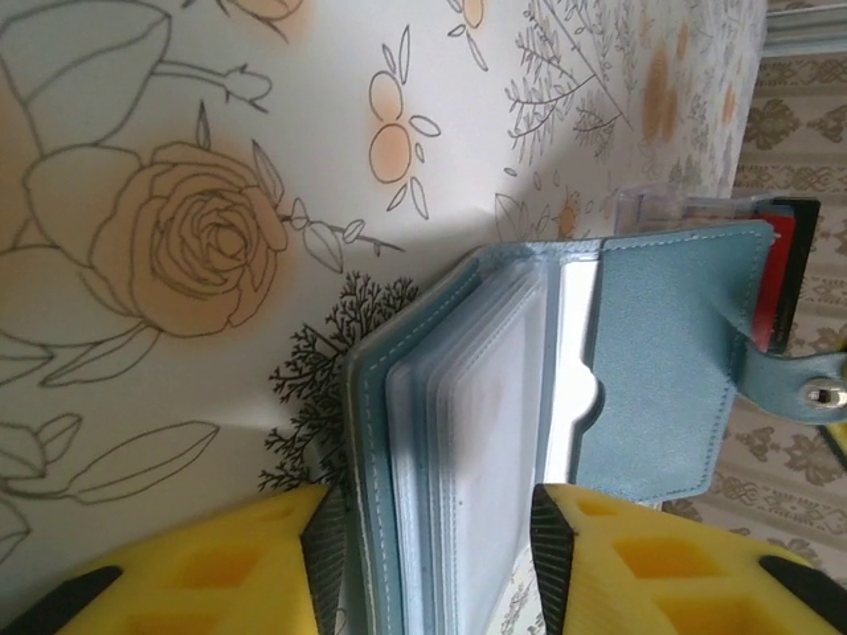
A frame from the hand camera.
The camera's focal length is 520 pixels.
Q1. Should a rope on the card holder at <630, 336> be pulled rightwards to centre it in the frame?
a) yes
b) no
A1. b

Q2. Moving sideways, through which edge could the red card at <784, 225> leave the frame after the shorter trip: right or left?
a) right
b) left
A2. a

